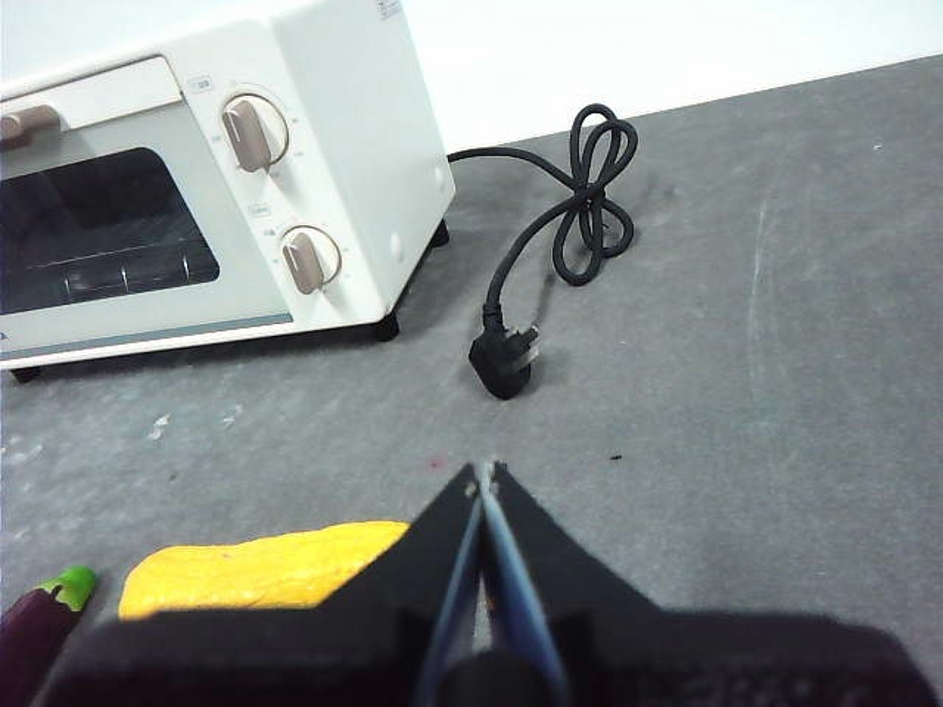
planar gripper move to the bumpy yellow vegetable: left: 0.07 m, down: 0.09 m
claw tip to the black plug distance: 0.22 m
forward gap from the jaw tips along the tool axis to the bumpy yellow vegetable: 0.09 m
